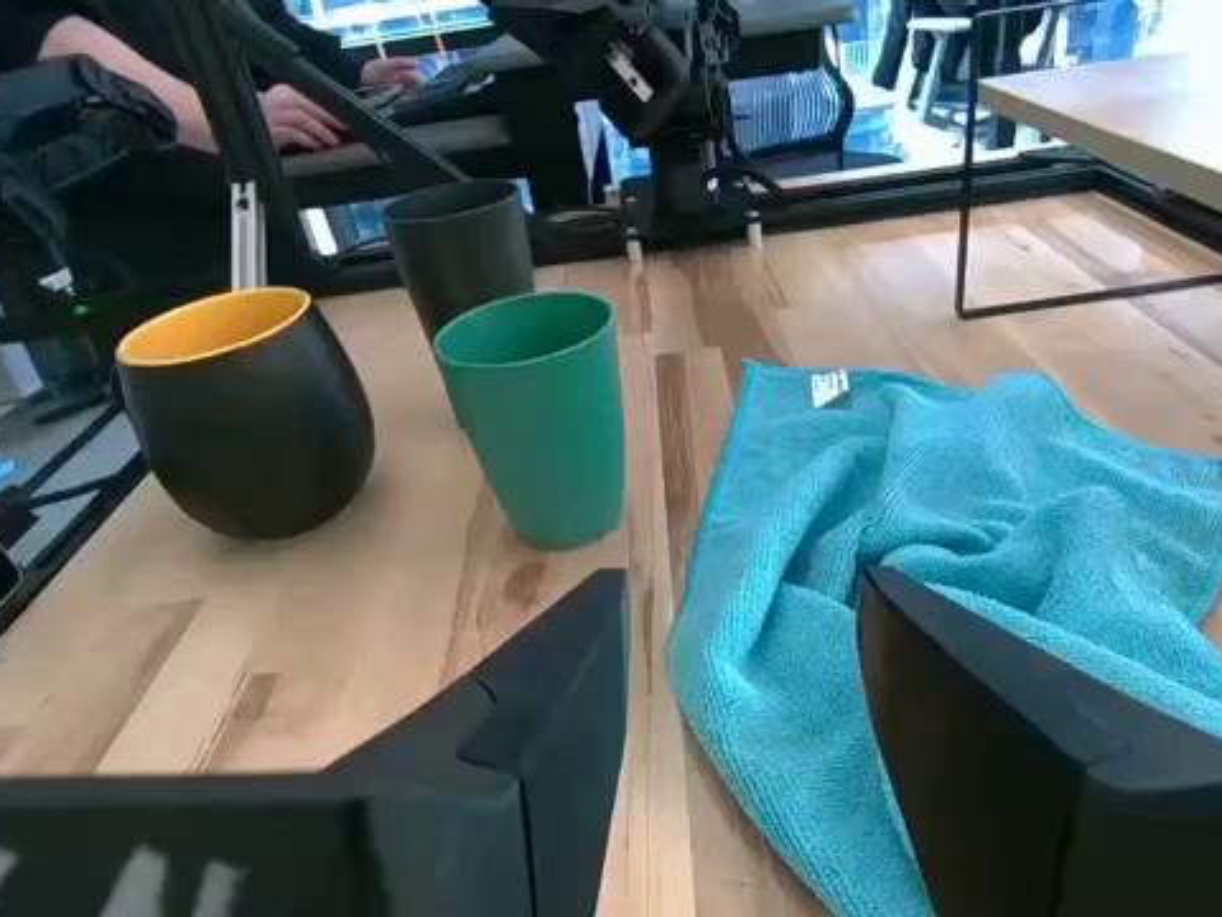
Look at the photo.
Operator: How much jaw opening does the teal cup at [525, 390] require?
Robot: 6.8 cm
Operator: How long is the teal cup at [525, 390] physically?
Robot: 11.8 cm
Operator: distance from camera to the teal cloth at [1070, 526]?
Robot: 29.8 cm
